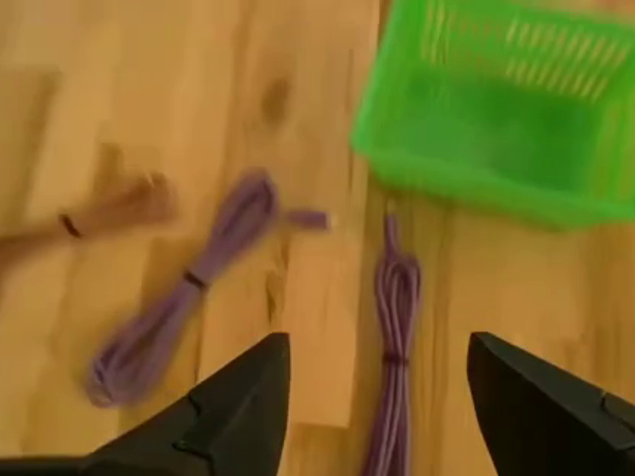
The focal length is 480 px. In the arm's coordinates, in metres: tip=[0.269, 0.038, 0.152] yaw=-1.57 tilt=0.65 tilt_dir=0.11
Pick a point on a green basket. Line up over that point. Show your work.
Green basket: pixel (518, 110)
Going straight down, the gripper lands at: (382, 384)
Gap right in the picture ≈ 0.088 m
Gap up in the picture ≈ 0.167 m
Picture right, in the arm's axes = (cos(yaw), sin(yaw)) = (cos(-1.57), sin(-1.57)) = (0.001, -1.000)
Picture up, in the arm's axes = (-sin(yaw), cos(yaw)) = (1.000, 0.001)
Move = gap right × picture right + gap up × picture up = 0.088 × (0.001, -1.000) + 0.167 × (1.000, 0.001) = (0.167, -0.088) m
Goal = tip + move = (0.269, 0.038) + (0.167, -0.088) = (0.436, -0.050) m
Distance to move = √(0.167² + (-0.088)²) = 0.189 m
Lined up before moving (within 0.02 m)? 0.189 ≥ 0.02, so no
